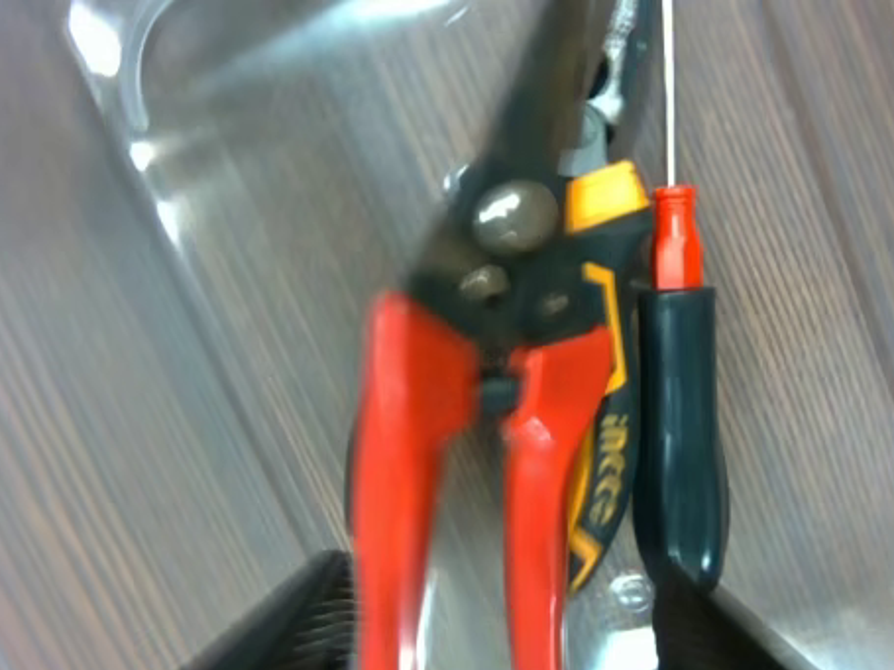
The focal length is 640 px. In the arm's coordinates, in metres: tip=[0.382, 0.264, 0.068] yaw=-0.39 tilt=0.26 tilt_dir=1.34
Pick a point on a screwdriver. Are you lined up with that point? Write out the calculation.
Screwdriver: at (678, 482)
Going straight down, the gripper lands at: (513, 489)
Gap right in the image ~ 0.036 m
Gap up in the image ~ -0.001 m
Image right, in the arm's axes = (cos(yaw), sin(yaw)) = (cos(-0.39), sin(-0.39)) = (0.925, -0.380)
Image up, in the arm's axes = (-sin(yaw), cos(yaw)) = (0.380, 0.925)
Move = gap right * image right + gap up * image up = 0.036 * (0.925, -0.380) + (-0.001) * (0.380, 0.925) = (0.033, -0.015) m
New position = tip + move = (0.382, 0.264) + (0.033, -0.015) = (0.415, 0.249) m
Distance to move = sqrt(0.033**2 + (-0.015)**2) = 0.036 m
Lined up (within 0.02 m)? 0.036 >= 0.02, so no
